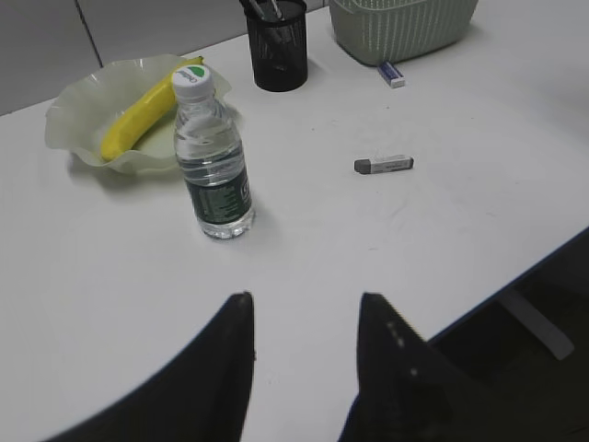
what depth is the bottle at

36.9 centimeters

Relative to the gripper, how far over to the left or right is the bottle?

7.6 centimeters to the left

